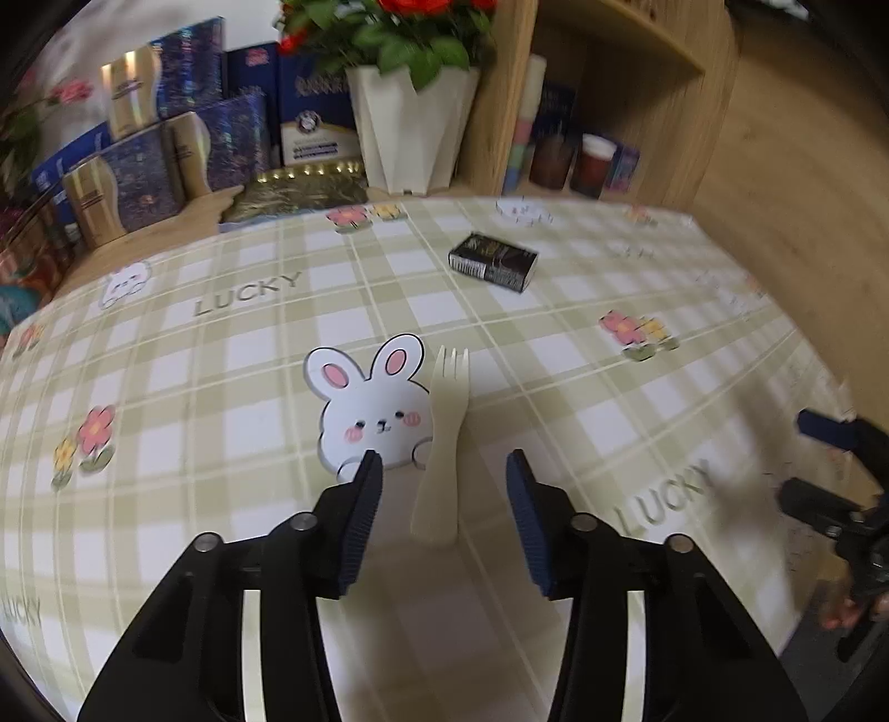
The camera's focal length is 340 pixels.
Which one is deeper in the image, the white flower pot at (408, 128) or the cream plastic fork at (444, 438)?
The farther one is the white flower pot.
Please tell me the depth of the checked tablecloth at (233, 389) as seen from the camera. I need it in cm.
Maybe 17.6 cm.
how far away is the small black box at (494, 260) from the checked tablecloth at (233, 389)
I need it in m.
Approximately 0.206 m.
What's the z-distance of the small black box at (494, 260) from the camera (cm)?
Looks like 25.4 cm.
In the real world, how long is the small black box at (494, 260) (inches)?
2.5 in, roughly.
